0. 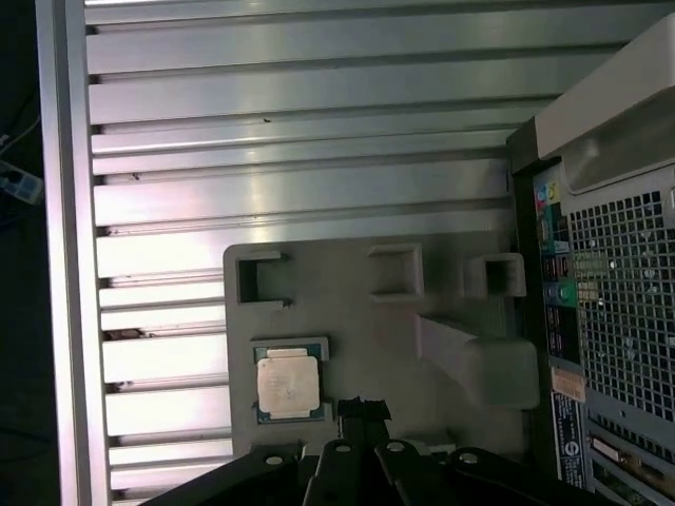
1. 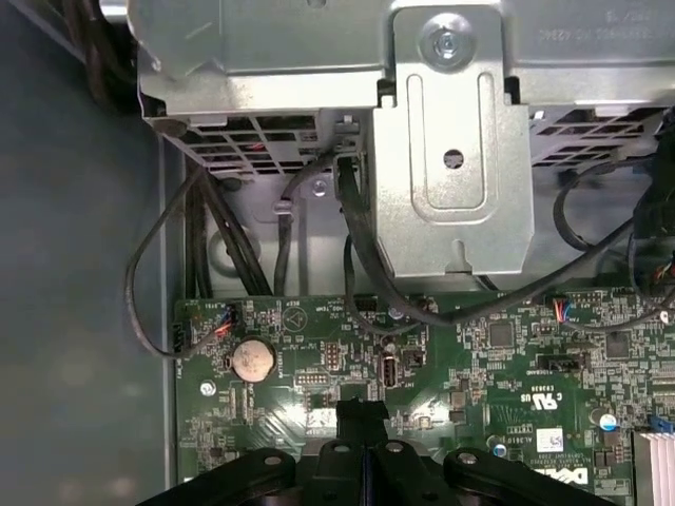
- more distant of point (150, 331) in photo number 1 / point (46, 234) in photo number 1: Point (150, 331) in photo number 1.
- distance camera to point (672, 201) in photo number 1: 14.8 cm.
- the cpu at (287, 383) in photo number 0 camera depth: 29.5 cm.
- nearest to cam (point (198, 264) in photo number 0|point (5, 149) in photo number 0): Point (198, 264) in photo number 0.
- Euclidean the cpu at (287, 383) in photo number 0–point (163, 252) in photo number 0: 13.6 cm.
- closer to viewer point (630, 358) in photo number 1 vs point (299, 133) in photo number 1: Point (299, 133) in photo number 1.
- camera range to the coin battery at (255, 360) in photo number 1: 20.2 cm.
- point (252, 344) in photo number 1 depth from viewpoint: 20.3 cm.
